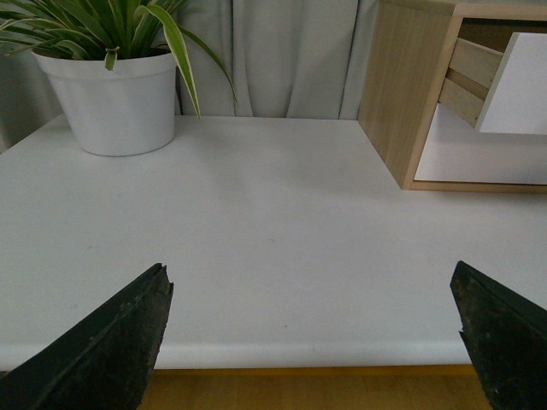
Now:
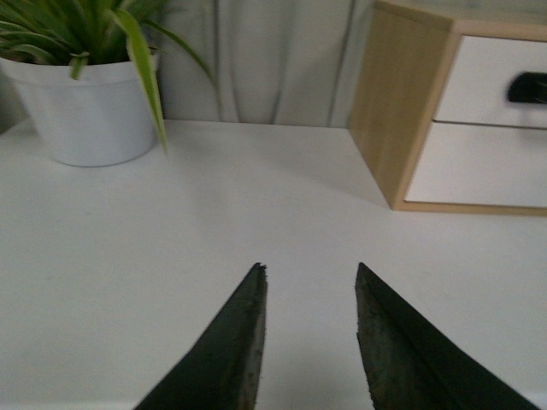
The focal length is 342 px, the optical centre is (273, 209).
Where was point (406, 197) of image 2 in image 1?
[415, 177]
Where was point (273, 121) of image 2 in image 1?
[286, 115]
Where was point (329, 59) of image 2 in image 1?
[338, 53]
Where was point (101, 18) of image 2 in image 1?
[129, 16]
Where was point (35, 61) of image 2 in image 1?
[72, 56]
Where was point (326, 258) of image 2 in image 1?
[340, 230]
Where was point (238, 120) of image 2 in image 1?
[253, 115]
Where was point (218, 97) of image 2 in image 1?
[233, 93]
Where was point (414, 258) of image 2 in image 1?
[424, 230]
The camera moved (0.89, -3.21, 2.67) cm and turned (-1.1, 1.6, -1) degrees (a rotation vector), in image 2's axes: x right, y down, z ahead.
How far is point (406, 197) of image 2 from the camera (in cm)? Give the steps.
In image 1: (415, 177)
Lens distortion: small
With the camera's turn undone = (415, 177) rotated by (1.1, -1.6, 1) degrees = (405, 173)
Disparity in y = 173 − 197 = -24 px
Pixels from centre = 173 − 209 = -36 px
Depth = (focal length × move down − pixels from centre × move ahead) ÷ disparity = (342 × (-3.21) − (-36) × 2.67) ÷ (-24) = (-1097.82 − (-96.12)) ÷ (-24) = -1001.7 ÷ (-24) = 41.7 cm
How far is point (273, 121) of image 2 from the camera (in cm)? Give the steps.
In image 1: (286, 115)
Lens distortion: small
With the camera's turn undone = (286, 115) rotated by (1.1, -1.6, 1) degrees = (278, 108)
Disparity in y = 108 − 121 = -13 px
Pixels from centre = 108 − 209 = -101 px
Depth = (focal length × move down − pixels from centre × move ahead) ÷ disparity = (342 × (-3.21) − (-101) × 2.67) ÷ (-13) = (-1097.82 − (-269.67)) ÷ (-13) = -828.15 ÷ (-13) = 63.7 cm
